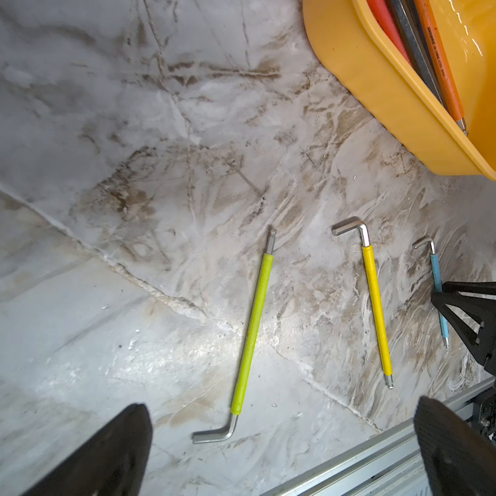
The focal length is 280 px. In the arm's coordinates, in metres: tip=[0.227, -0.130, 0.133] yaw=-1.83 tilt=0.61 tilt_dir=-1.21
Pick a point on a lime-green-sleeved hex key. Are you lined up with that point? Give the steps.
Lime-green-sleeved hex key: pixel (251, 331)
Going straight down, the gripper lands at: (200, 312)
Offset right in the picture ≈ 0.037 m
Offset up in the picture ≈ -0.018 m
Picture right, in the arm's axes = (cos(yaw), sin(yaw)) = (cos(-1.83), sin(-1.83)) = (-0.256, -0.967)
Picture up, in the arm's axes = (-sin(yaw), cos(yaw)) = (0.967, -0.256)
Move = offset right × picture right + offset up × picture up = 0.037 × (-0.256, -0.967) + (-0.018) × (0.967, -0.256) = (-0.027, -0.031) m
New position = tip + move = (0.227, -0.130) + (-0.027, -0.031) = (0.200, -0.161) m
Length of the move = √((-0.027)² + (-0.031)²) = 0.041 m
Lined up (within 0.02 m)? 0.041 ≥ 0.02, so no
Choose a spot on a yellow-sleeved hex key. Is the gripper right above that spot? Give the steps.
Yellow-sleeved hex key: pixel (377, 313)
Going straight down, the gripper lands at: (200, 312)
Offset right in the picture ≈ 0.170 m
Offset up in the picture ≈ -0.026 m
Picture right, in the arm's axes = (cos(yaw), sin(yaw)) = (cos(-1.83), sin(-1.83)) = (-0.256, -0.967)
Picture up, in the arm's axes = (-sin(yaw), cos(yaw)) = (0.967, -0.256)
Move = offset right × picture right + offset up × picture up = 0.170 × (-0.256, -0.967) + (-0.026) × (0.967, -0.256) = (-0.069, -0.158) m
New position = tip + move = (0.227, -0.130) + (-0.069, -0.158) = (0.158, -0.288) m
Length of the move = √((-0.069)² + (-0.158)²) = 0.172 m
Lined up (within 0.02 m)? 0.172 ≥ 0.02, so no
